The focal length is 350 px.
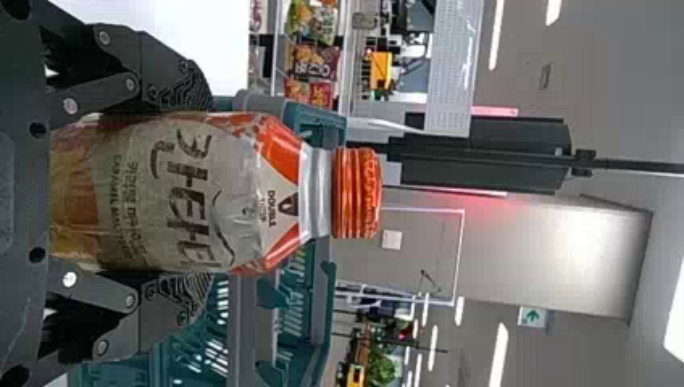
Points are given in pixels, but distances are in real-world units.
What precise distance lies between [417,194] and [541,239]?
32.69 inches

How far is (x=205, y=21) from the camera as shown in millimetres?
583

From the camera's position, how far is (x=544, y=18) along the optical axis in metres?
3.985

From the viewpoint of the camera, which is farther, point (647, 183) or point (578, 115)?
point (578, 115)

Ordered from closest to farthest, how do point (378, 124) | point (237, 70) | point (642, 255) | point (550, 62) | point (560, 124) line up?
point (237, 70)
point (378, 124)
point (560, 124)
point (642, 255)
point (550, 62)

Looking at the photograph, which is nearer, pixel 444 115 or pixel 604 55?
pixel 444 115

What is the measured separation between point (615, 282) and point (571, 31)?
2498 millimetres

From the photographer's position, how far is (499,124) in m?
1.552

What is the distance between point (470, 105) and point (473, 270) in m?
1.243

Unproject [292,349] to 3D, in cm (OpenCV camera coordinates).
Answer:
(-8.9, 28.5, 63.1)

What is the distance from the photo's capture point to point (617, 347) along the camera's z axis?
2.277 meters

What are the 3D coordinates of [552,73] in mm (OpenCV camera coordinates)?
(2203, -1245, 3627)

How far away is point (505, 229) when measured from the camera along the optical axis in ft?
7.333

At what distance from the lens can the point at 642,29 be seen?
243.4 centimetres

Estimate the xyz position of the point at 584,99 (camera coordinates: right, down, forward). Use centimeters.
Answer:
(209.6, -80.4, 298.9)

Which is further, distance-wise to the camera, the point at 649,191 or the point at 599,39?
the point at 599,39

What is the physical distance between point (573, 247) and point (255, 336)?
7.937 feet

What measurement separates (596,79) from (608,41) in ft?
0.977

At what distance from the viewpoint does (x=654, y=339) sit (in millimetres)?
1991

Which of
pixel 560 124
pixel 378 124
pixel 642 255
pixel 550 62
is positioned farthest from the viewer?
pixel 550 62

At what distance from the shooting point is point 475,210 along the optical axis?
88.63 inches

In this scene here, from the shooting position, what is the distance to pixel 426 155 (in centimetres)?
151.6

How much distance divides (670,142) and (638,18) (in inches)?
42.69
